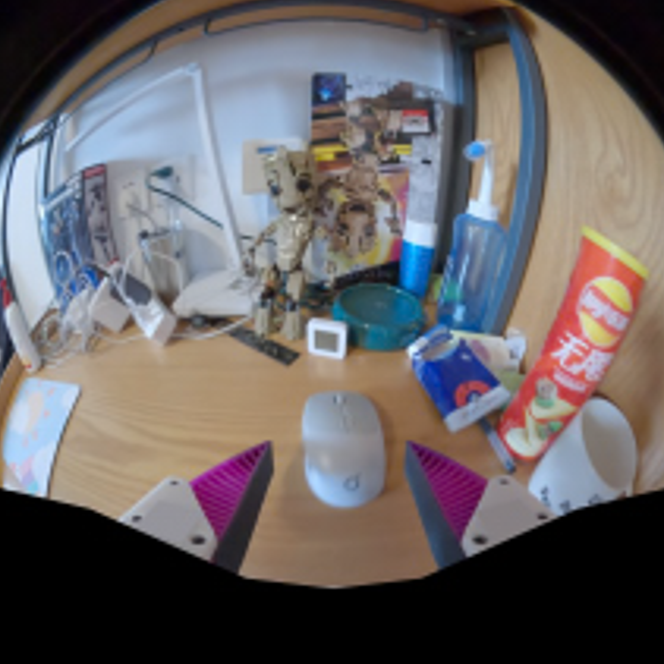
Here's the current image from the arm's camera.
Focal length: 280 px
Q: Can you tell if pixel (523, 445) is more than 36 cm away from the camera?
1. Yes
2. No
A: 2. No
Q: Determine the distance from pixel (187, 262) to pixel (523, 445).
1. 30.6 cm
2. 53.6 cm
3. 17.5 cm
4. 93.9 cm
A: 2. 53.6 cm
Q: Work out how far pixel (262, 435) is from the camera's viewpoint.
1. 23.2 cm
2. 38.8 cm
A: 1. 23.2 cm
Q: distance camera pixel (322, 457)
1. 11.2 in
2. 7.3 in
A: 2. 7.3 in
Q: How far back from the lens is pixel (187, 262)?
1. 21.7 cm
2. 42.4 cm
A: 2. 42.4 cm
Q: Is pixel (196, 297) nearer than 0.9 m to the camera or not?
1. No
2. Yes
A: 2. Yes
